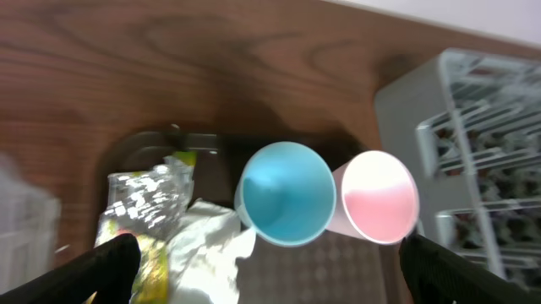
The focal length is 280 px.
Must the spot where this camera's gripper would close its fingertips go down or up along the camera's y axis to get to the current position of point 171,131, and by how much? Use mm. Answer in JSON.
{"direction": "up", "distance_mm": 55}

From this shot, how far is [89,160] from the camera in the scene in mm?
246

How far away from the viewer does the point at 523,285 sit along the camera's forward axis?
339 mm

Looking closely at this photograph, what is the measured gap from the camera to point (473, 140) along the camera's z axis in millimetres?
386

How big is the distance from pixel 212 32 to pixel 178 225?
22.1cm

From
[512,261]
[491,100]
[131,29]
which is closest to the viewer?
[131,29]

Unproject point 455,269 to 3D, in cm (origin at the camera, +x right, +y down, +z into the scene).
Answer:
(4.8, 3.1, 7.1)

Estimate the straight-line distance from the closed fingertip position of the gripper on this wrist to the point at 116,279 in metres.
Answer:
0.048

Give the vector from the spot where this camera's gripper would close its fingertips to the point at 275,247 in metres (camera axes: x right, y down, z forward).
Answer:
(0.003, 0.061, 0.179)

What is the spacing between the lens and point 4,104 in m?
0.239

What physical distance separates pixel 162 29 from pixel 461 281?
0.335 metres

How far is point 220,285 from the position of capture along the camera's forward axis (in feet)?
0.755

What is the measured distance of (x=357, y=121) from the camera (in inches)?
13.80

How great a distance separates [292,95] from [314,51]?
0.075m

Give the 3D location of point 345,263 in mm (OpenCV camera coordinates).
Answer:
(78, 118, 292)

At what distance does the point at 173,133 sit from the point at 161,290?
0.468 ft

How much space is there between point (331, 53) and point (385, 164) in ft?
0.625

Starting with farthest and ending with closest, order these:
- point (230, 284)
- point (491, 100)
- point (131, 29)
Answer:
1. point (491, 100)
2. point (131, 29)
3. point (230, 284)

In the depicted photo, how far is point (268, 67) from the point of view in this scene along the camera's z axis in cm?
33.2

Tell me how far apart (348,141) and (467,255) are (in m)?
0.164

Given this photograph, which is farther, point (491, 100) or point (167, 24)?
point (491, 100)

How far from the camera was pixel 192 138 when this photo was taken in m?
0.280

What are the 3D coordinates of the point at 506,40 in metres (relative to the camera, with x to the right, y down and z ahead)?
(0.437, -0.211, 0.508)

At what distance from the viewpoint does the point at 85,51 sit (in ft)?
0.892

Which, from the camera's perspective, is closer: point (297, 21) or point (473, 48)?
point (297, 21)

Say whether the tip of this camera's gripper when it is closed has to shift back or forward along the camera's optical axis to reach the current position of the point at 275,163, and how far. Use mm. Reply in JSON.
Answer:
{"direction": "forward", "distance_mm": 147}
